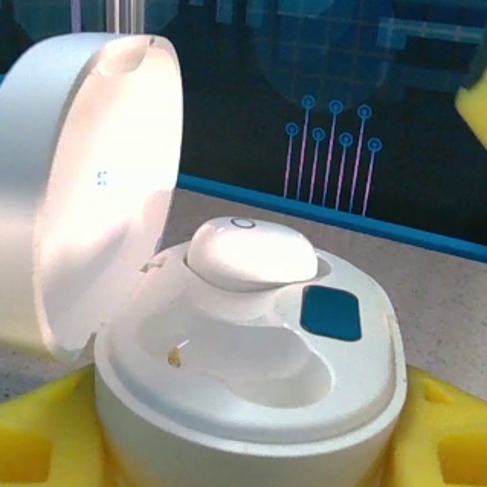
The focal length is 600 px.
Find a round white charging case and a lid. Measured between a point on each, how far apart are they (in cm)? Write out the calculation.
Round white charging case: pixel (249, 419), depth ≈ 5.9 cm
Lid: pixel (77, 154), depth ≈ 7.9 cm
Gap across the image ≈ 3.6 cm
Depth gap = 7.9 - 5.9 = 2.0 cm
Distance = √(gap across the image² + depth gap²) = √(3.6² + 2.0²) = 4.1 cm
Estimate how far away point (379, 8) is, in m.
0.684
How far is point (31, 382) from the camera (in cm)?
43.3
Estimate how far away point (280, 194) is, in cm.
81.5
